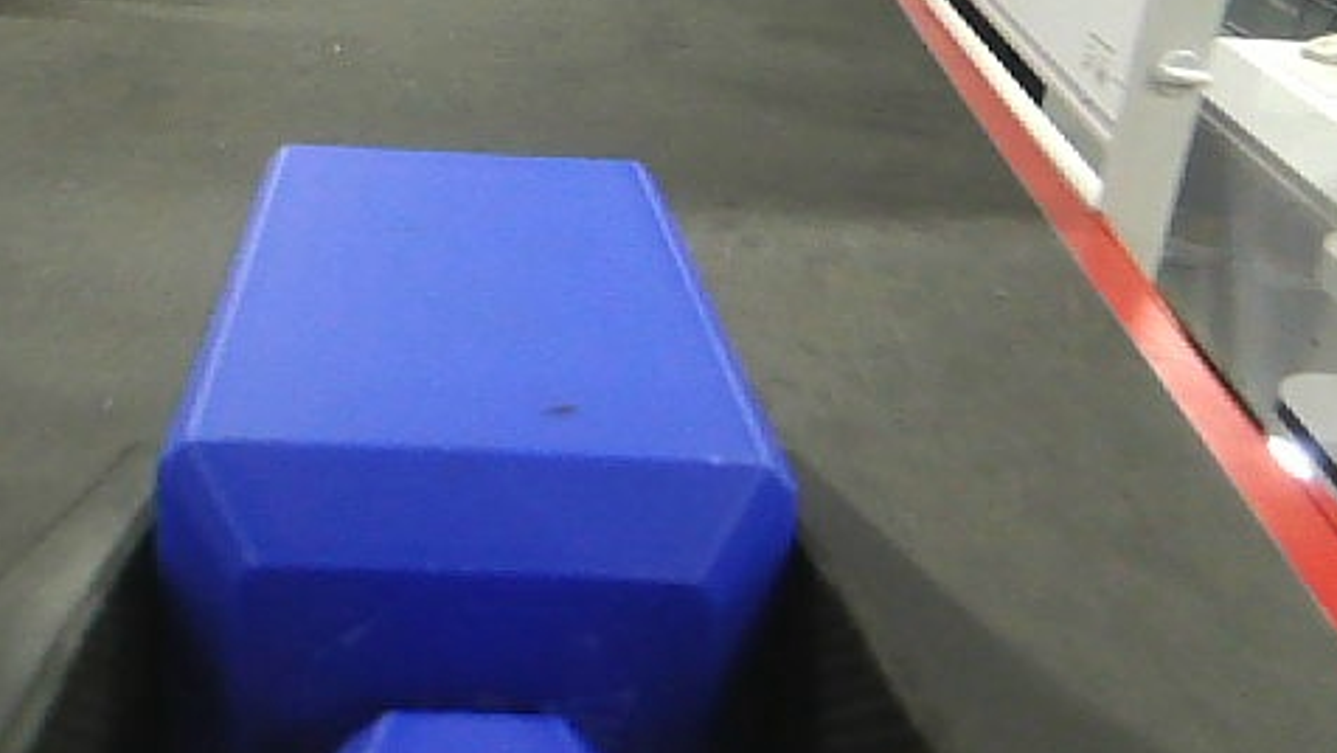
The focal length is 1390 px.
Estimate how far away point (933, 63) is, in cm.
104.7
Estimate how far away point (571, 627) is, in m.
0.094
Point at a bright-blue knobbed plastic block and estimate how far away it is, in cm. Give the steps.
Position in the image: (476, 473)
Opposite edges: (158, 535), (790, 535)
Span in the image = 790 - 158 = 632 px
Physical span: about 4.6 cm
Distance = focal length * physical span / span in the image = 1390 * 4.6 / 632 = 10.1 cm
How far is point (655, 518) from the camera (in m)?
0.097
